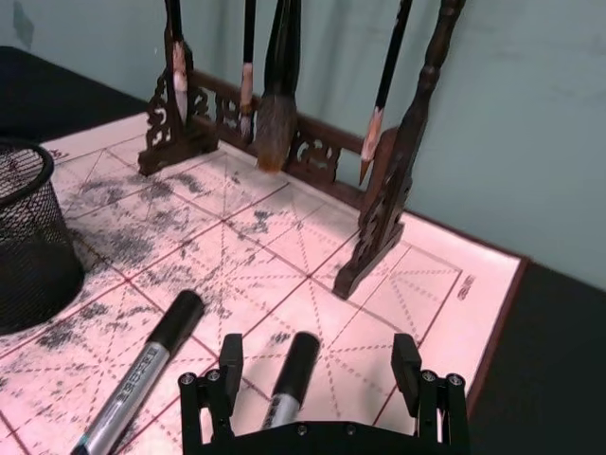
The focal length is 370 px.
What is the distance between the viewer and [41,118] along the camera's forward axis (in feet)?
1.524

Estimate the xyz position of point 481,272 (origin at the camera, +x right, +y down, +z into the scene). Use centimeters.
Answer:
(16.1, 4.0, 33.0)

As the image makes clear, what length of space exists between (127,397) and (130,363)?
1.39 inches

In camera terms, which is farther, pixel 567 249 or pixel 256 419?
pixel 567 249

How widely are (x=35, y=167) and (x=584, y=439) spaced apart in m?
0.381

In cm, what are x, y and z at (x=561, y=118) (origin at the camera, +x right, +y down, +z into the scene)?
(21.1, -8.9, 29.9)

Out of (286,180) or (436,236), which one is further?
(286,180)

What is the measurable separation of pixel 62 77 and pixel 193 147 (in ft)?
1.112

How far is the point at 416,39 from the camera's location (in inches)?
13.08

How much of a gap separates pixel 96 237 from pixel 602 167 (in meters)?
0.421

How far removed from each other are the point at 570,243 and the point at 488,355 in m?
0.155

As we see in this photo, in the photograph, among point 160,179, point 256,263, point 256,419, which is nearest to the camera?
point 256,419

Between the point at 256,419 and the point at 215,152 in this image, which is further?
the point at 215,152

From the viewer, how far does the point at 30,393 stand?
0.209m

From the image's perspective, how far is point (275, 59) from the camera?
0.259m

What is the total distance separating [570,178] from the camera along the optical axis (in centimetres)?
31.3

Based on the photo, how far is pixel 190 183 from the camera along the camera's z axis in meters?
0.391

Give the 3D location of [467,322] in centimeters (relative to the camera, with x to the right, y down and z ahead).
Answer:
(12.7, 7.3, 28.3)

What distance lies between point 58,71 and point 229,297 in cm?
56.5

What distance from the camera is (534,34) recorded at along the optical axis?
28.6cm

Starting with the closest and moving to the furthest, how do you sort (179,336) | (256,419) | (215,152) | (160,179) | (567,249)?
(256,419) → (179,336) → (567,249) → (160,179) → (215,152)

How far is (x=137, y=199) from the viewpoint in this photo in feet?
1.179

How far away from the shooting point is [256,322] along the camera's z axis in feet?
0.867
